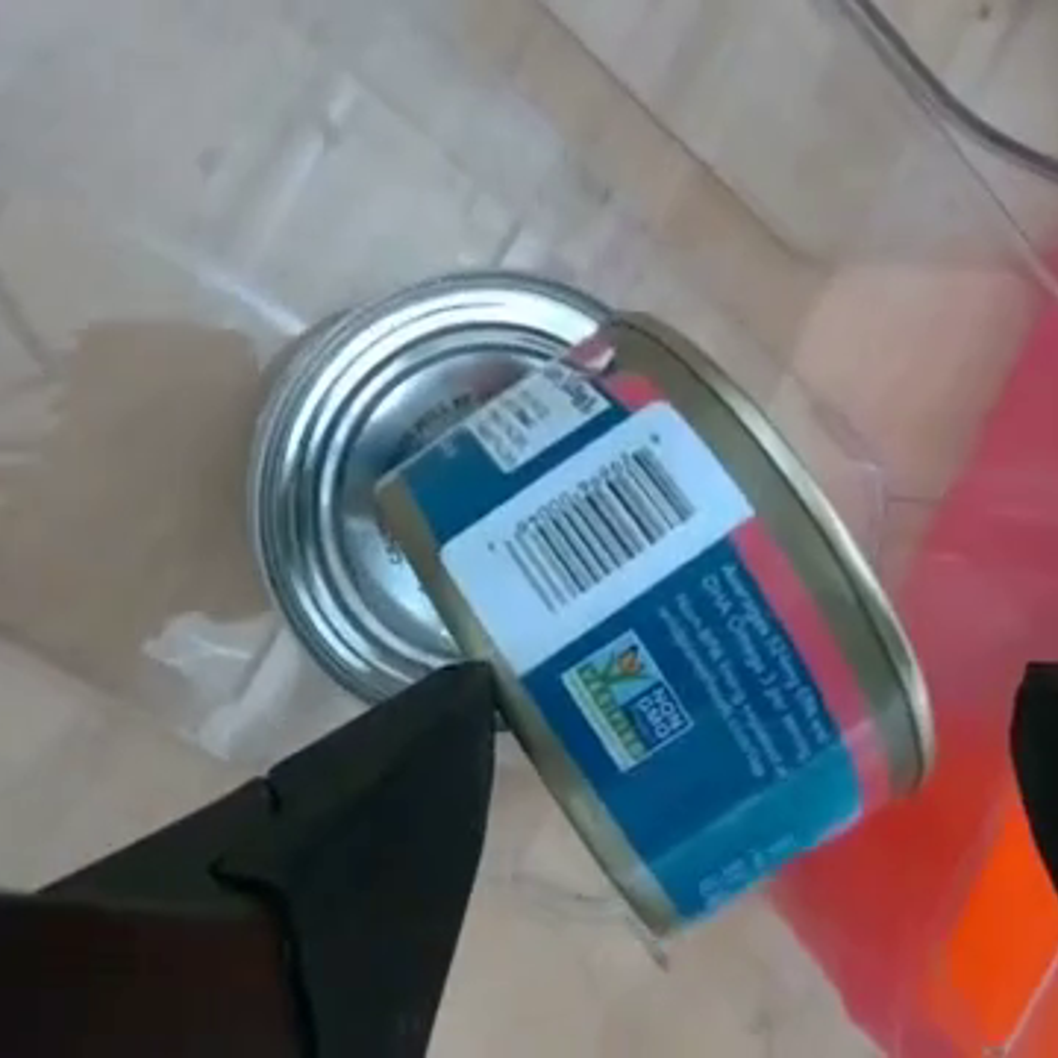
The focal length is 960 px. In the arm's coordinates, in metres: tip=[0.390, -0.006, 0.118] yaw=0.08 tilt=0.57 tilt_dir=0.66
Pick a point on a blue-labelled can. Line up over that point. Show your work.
Blue-labelled can: at (659, 653)
Going straight down, the gripper lands at: (748, 698)
Offset right in the picture ≈ -0.011 m
Offset up in the picture ≈ 0.006 m
Picture right, in the arm's axes = (cos(yaw), sin(yaw)) = (cos(0.08), sin(0.08)) = (0.997, 0.080)
Picture up, in the arm's axes = (-sin(yaw), cos(yaw)) = (-0.080, 0.997)
Move = offset right × picture right + offset up × picture up = -0.011 × (0.997, 0.080) + 0.006 × (-0.080, 0.997) = (-0.011, 0.005) m
Goal = tip + move = (0.390, -0.006) + (-0.011, 0.005) = (0.379, -0.001) m
Length of the move = √((-0.011)² + 0.005²) = 0.012 m
Lined up before moving (within 0.02 m)? 0.012 < 0.02, so yes
